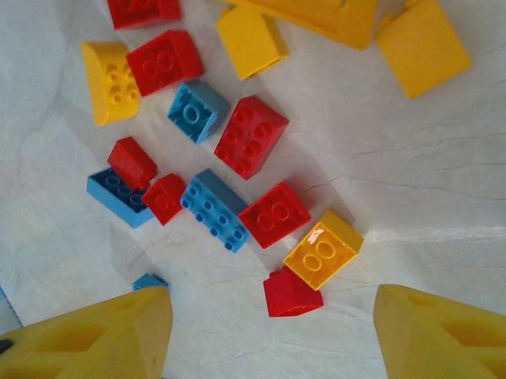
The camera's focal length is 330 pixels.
Judging by the photo, are the gripper fingertips left of the yellow brick at (422,46) or right of it? Return JSON.
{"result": "left"}
To get to the loose legos in this view, which way must the yellow brick at (422,46) slide, left or right? Return JSON.
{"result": "left"}
For the gripper to reach the yellow brick at (422,46), is the correct image-space direction down or up? Return JSON.
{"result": "up"}
If the yellow brick at (422,46) were slid to the loose legos, which way would it move in the image, down or up? Return JSON.
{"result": "down"}
